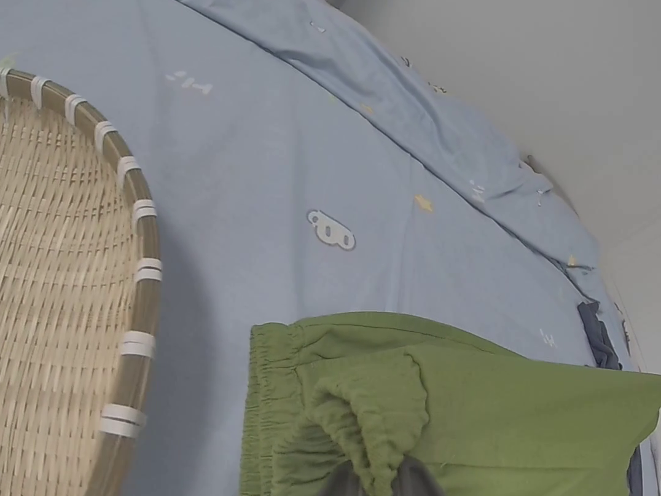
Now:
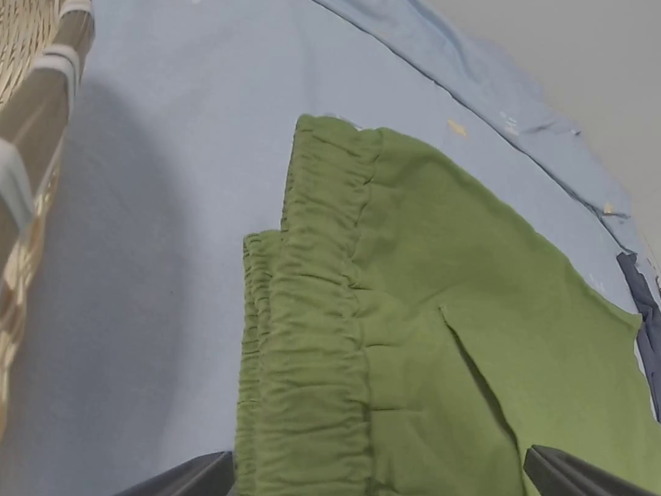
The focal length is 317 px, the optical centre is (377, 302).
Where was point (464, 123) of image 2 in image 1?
[432, 197]
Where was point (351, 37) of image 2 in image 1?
[338, 119]
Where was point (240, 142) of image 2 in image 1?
[244, 246]
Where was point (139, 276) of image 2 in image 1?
[180, 354]
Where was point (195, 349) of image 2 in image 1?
[217, 402]
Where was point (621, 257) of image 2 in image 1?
[581, 306]
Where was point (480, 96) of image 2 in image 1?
[452, 166]
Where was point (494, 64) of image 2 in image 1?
[469, 132]
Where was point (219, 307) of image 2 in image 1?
[231, 375]
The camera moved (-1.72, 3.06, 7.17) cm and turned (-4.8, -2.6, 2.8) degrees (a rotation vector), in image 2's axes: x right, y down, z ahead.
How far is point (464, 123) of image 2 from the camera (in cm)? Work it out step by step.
Match in image 1: (432, 197)
Lens distortion: too large to triangulate
Estimated depth ≈ 37.0 cm
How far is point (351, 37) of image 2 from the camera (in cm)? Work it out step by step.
Match in image 1: (338, 119)
Lens distortion: too large to triangulate
Estimated depth ≈ 30.9 cm
